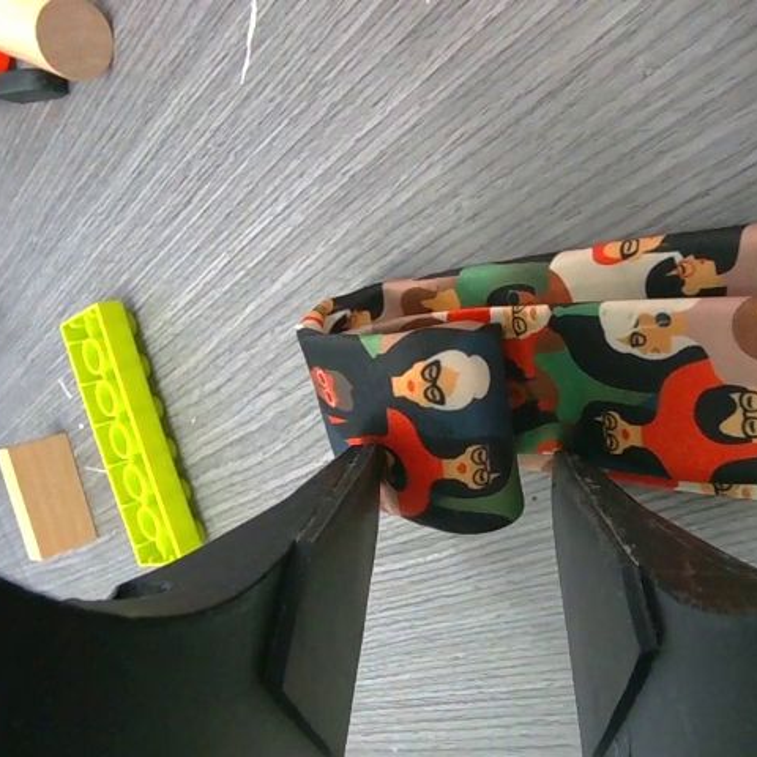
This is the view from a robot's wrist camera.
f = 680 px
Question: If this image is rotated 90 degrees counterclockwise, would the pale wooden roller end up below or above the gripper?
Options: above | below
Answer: below

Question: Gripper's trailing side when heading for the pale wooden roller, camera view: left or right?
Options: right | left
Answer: right

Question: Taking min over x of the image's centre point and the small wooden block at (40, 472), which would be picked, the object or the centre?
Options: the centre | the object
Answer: the object

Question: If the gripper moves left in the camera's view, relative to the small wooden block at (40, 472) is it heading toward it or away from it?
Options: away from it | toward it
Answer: toward it

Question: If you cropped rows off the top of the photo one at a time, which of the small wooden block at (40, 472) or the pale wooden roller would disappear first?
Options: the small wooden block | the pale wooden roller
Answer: the pale wooden roller

